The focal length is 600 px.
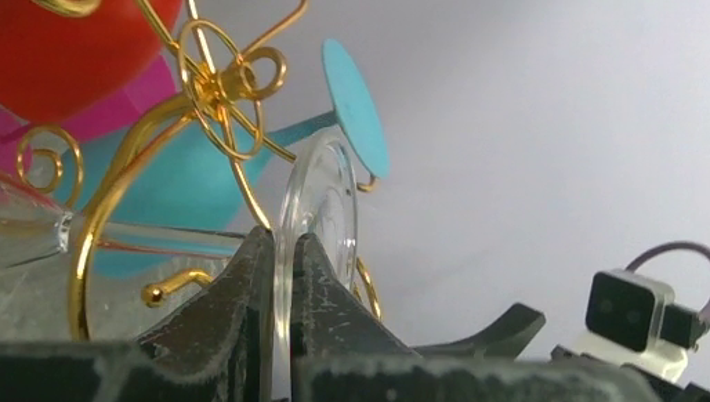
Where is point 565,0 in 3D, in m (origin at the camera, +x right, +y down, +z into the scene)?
(0.257, -0.246, 0.735)

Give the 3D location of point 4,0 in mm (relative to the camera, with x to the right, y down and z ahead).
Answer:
(-174, -100, 279)

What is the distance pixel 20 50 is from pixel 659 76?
68.4cm

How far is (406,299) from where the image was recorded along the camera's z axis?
0.817m

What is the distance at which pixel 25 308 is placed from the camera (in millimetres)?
487

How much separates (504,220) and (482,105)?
0.149m

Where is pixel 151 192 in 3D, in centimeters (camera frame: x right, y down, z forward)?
(-10.6, -0.4, 30.5)

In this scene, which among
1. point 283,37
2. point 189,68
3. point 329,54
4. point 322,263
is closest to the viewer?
point 322,263

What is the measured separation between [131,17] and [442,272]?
1.951 feet

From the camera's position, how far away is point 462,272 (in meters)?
0.794

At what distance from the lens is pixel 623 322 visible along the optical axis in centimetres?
37.5

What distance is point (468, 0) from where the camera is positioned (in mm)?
765

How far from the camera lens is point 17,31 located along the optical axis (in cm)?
27.9

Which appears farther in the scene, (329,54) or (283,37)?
(283,37)

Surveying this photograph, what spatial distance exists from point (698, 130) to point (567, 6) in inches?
8.24

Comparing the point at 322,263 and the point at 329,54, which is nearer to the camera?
the point at 322,263

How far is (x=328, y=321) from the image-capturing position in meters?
0.089

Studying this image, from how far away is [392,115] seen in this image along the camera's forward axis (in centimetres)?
80.3

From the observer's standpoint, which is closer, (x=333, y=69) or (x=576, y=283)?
(x=333, y=69)

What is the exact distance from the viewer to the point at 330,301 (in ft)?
0.317

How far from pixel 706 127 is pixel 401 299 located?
0.420m

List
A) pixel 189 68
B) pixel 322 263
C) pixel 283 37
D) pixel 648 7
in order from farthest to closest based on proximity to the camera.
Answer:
1. pixel 283 37
2. pixel 648 7
3. pixel 189 68
4. pixel 322 263

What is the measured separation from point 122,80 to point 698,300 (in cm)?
69.3
